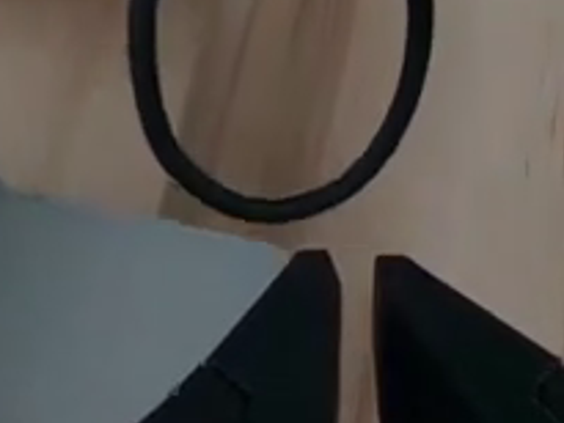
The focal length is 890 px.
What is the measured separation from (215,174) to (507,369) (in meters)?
0.344

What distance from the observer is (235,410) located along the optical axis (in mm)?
68

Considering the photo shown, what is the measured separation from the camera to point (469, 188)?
0.406m

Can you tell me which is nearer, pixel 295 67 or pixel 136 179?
pixel 136 179

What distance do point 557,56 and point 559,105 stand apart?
2.9cm

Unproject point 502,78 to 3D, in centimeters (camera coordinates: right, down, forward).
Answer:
(10.7, -6.5, 43.1)

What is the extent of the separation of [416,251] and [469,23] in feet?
0.421

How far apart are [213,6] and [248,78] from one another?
43mm

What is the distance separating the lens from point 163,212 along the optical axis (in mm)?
365

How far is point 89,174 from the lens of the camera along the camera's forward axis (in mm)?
370

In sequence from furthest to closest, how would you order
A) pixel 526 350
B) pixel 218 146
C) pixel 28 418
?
1. pixel 218 146
2. pixel 28 418
3. pixel 526 350

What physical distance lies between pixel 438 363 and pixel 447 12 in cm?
39.3

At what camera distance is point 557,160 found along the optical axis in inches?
16.17

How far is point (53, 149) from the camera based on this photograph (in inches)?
14.78

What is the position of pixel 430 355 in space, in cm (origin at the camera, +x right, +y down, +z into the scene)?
(1.3, 1.3, 8.0)

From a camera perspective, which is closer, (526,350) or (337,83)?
(526,350)

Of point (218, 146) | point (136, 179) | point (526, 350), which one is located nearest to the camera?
point (526, 350)

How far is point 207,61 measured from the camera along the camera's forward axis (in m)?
0.443

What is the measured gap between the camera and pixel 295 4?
1.495ft

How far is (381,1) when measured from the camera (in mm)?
454

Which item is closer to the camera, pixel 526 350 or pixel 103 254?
pixel 526 350

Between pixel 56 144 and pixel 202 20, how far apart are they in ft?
0.334

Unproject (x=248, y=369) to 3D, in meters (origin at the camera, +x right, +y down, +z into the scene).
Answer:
(-0.003, 0.013, 0.075)
